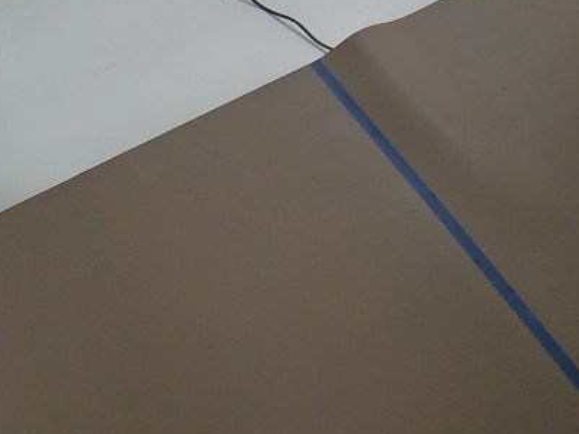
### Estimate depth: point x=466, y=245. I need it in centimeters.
52.1

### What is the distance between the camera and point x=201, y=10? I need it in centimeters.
79.1

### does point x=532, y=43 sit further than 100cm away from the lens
no

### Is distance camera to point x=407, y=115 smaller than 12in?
no

